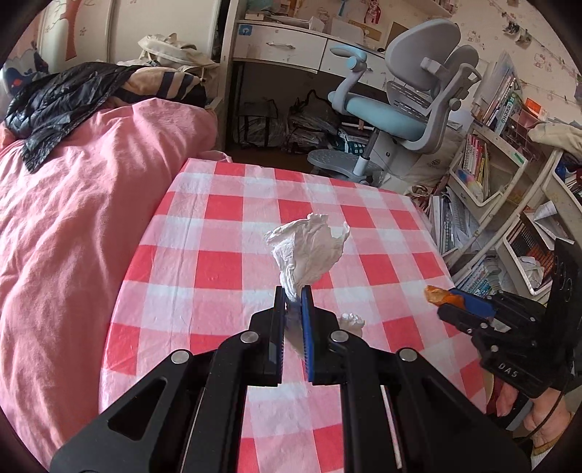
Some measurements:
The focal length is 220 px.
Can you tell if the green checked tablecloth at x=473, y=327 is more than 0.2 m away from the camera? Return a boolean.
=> I can't spot any green checked tablecloth.
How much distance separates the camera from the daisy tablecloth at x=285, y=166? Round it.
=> I can't see the daisy tablecloth here.
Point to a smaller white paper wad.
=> x=351, y=320
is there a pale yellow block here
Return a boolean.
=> False
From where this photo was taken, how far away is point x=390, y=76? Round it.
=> 0.84 m.
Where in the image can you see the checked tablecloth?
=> x=218, y=233
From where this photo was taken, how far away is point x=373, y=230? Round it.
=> 0.36 m.
